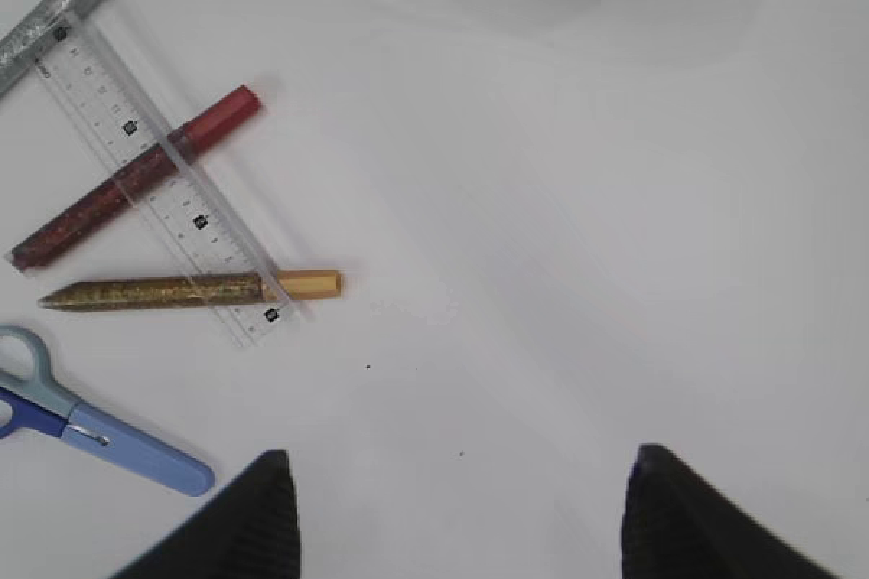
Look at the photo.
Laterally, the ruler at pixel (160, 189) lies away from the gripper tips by 5.0 inches left.
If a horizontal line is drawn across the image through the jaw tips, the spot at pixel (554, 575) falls below it.
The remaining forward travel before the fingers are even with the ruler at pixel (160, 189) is 8.4 inches.
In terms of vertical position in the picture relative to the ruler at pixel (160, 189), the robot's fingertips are further down.
